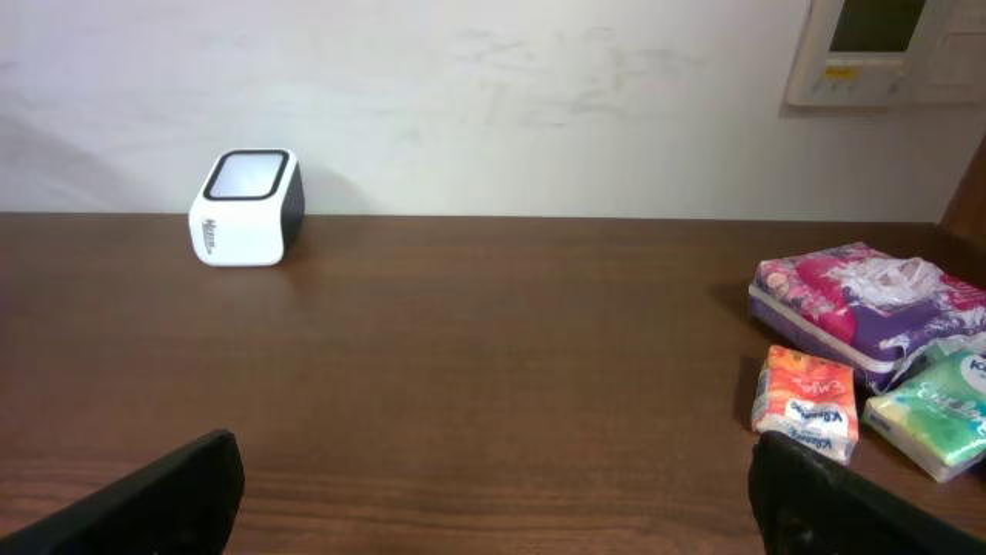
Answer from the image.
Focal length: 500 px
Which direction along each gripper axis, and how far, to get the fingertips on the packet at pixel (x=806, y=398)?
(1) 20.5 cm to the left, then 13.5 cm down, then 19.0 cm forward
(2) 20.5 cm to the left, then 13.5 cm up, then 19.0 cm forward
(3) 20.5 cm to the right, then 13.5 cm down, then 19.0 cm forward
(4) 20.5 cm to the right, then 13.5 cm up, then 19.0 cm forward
(3)

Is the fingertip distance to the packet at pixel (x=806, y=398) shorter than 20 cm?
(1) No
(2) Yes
(1)

